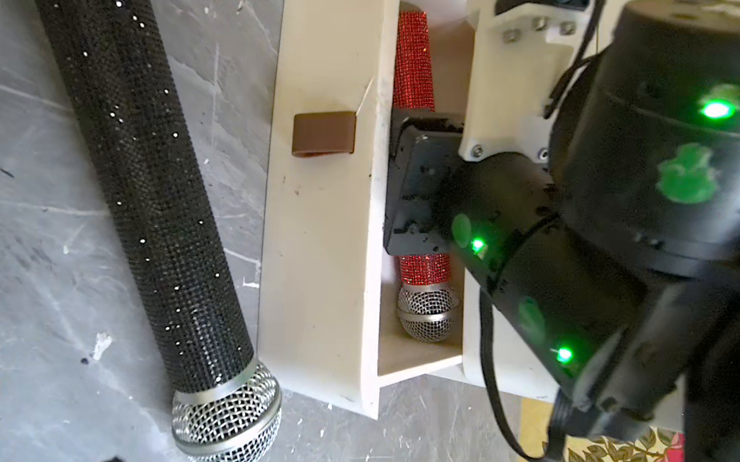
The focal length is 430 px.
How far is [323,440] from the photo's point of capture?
301mm

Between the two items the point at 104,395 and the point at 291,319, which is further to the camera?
the point at 291,319

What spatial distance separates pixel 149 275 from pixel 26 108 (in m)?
0.074

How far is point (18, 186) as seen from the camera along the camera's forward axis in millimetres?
150

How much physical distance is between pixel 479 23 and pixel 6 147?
18.6cm

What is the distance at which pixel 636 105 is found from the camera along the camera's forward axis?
108 mm

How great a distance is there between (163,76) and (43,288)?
0.301 ft

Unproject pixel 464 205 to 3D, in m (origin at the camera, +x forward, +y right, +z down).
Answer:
(0.191, 0.040, -0.010)

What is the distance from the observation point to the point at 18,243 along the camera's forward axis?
0.494ft

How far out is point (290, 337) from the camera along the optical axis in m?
0.232

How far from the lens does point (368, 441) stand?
0.348 meters

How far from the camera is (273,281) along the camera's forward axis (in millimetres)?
245

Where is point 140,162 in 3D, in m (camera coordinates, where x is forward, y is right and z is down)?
(0.161, -0.089, -0.025)

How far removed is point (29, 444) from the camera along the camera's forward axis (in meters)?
0.152

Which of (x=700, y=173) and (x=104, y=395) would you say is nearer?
(x=700, y=173)

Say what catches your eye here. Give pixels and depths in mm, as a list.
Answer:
- black microphone (125, 136): 158 mm

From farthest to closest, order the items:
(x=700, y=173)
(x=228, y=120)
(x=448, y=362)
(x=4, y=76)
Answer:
(x=448, y=362), (x=228, y=120), (x=4, y=76), (x=700, y=173)

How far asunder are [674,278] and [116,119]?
7.25 inches
